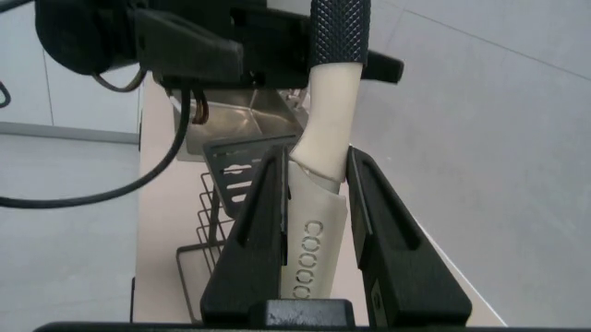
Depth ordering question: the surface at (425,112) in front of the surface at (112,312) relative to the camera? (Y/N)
Y.
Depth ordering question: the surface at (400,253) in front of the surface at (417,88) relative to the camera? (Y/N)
Y.
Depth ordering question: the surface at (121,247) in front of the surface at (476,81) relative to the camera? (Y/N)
N.
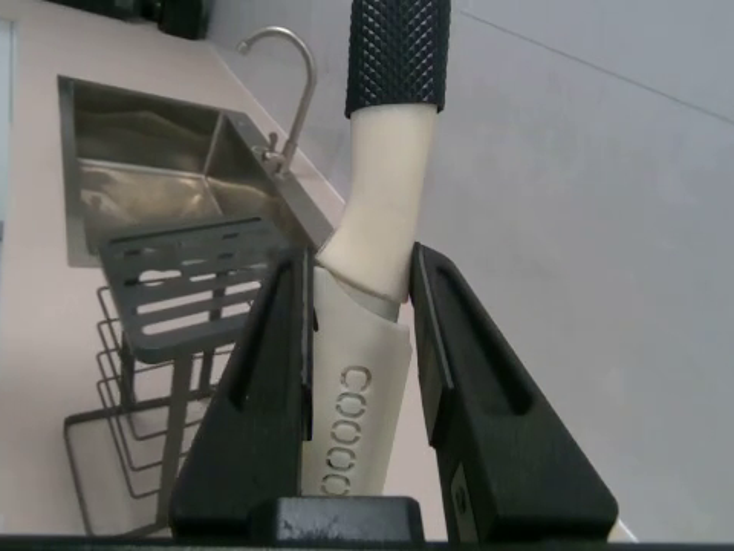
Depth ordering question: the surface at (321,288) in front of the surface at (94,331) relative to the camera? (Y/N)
Y.
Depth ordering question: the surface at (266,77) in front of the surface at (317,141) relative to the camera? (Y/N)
N.
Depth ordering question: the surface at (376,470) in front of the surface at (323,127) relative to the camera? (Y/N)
Y.
